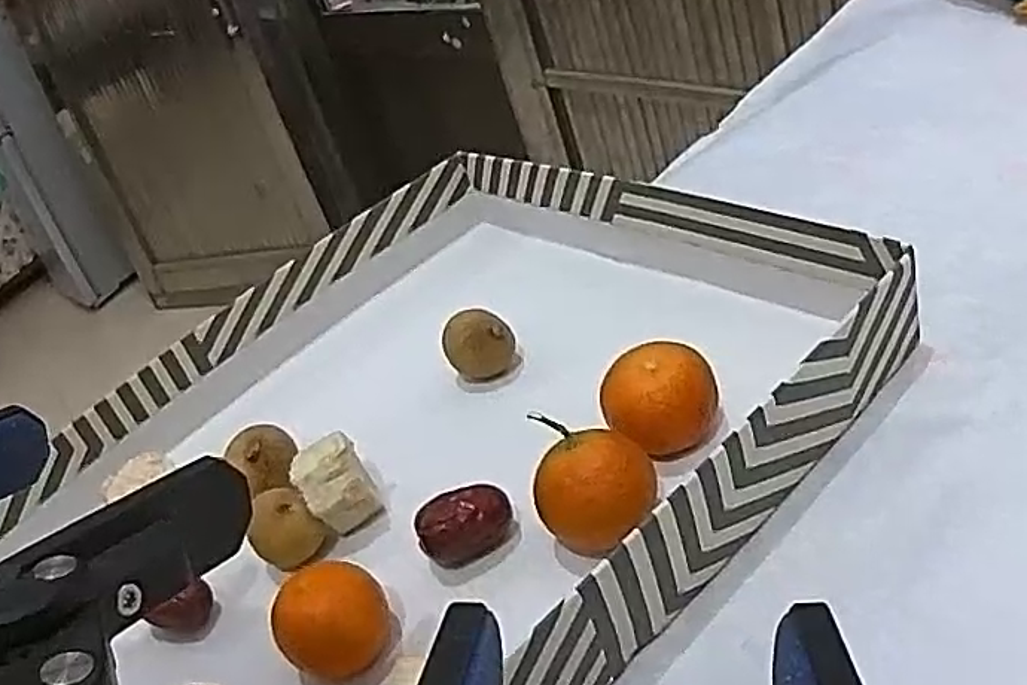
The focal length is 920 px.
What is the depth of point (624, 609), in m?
0.206
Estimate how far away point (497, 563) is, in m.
0.252
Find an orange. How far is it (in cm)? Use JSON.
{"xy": [329, 617], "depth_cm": 22.1}
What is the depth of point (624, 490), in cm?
23.1
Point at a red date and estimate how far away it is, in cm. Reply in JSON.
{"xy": [462, 523], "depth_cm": 24.5}
